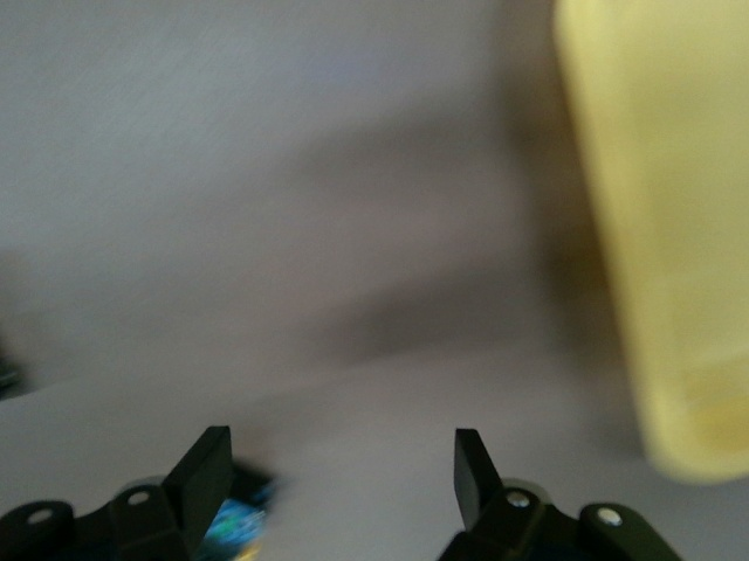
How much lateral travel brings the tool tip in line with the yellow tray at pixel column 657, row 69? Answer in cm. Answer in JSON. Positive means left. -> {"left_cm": -12.7}
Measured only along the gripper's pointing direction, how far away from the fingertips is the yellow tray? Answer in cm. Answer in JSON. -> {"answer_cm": 3.7}
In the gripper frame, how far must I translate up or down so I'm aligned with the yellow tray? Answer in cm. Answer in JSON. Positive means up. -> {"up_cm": 14.4}
